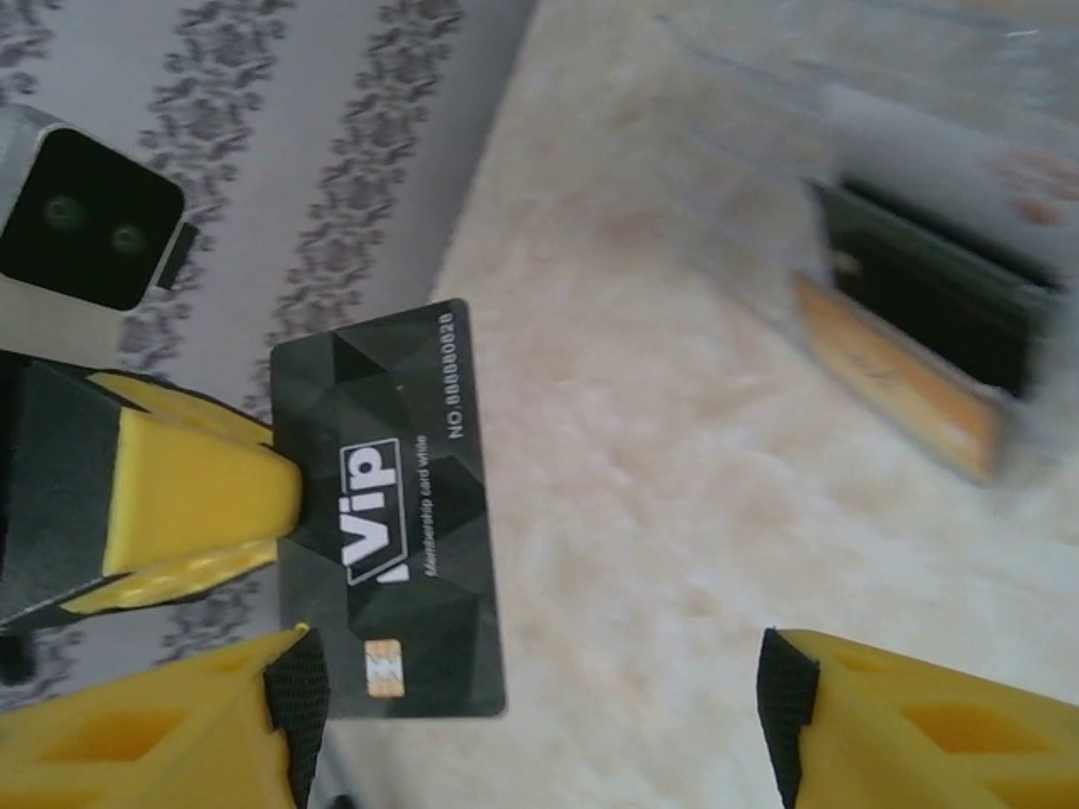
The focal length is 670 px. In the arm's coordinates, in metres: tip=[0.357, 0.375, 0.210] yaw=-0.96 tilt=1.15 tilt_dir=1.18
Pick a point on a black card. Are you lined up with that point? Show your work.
Black card: at (397, 506)
Going straight down, the gripper lands at: (1015, 684)
Offset right in the picture ~ -0.048 m
Offset up in the picture ~ 0.034 m
Picture right, in the arm's axes = (cos(yaw), sin(yaw)) = (cos(-0.96), sin(-0.96)) = (0.574, -0.819)
Picture up, in the arm's axes = (-sin(yaw), cos(yaw)) = (0.819, 0.574)
Move = offset right * picture right + offset up * picture up = -0.048 * (0.574, -0.819) + 0.034 * (0.819, 0.574) = (0.000, 0.059) m
New position = tip + move = (0.357, 0.375) + (0.000, 0.059) = (0.357, 0.434) m
Length of the move = sqrt(0.000**2 + 0.059**2) = 0.059 m
Lined up (within 0.02 m)? 0.059 >= 0.02, so no
